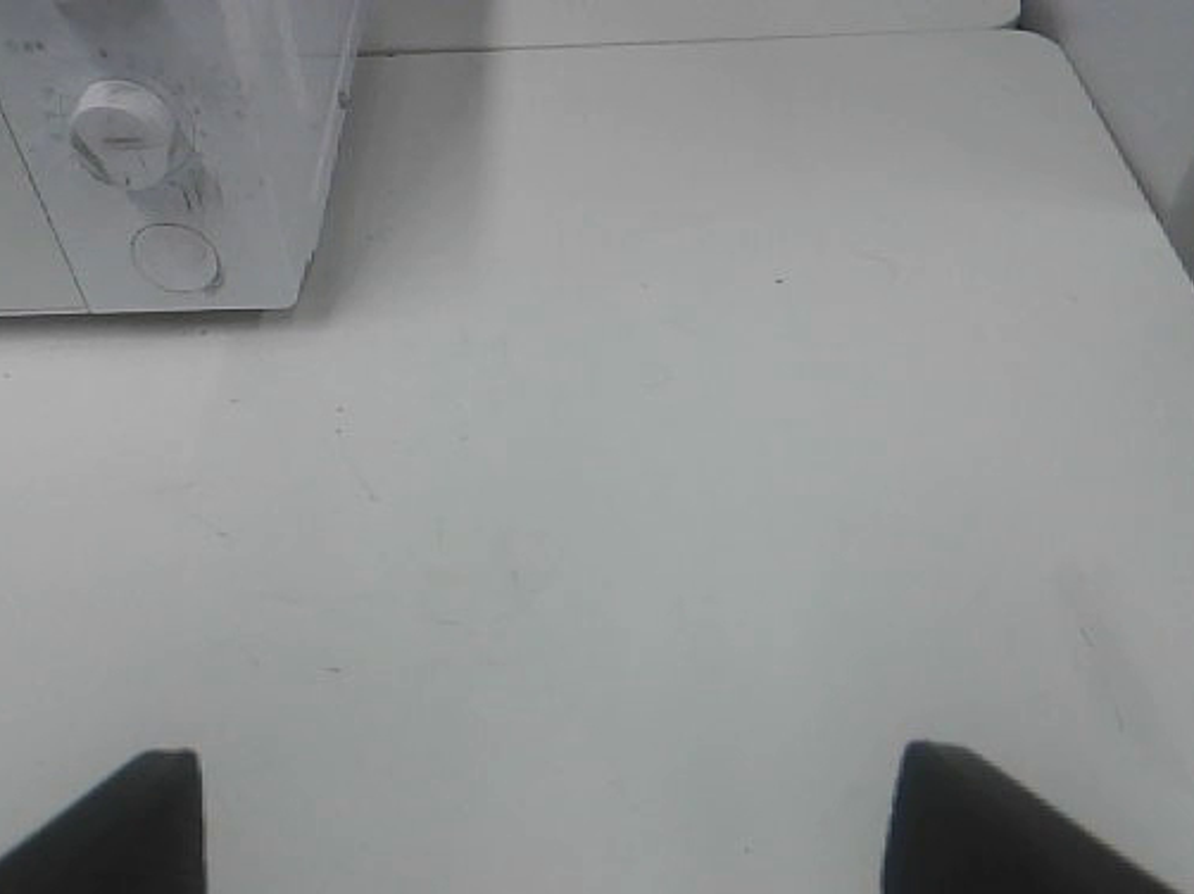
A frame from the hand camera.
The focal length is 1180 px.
Please work out how wide the round white knob at <124, 131> is. (in centimeters) Roughly is fine. Digits only.
4

How far from the camera would you say the round white knob at <124, 131> is? (in centimeters) Roughly is fine. Digits only.
44

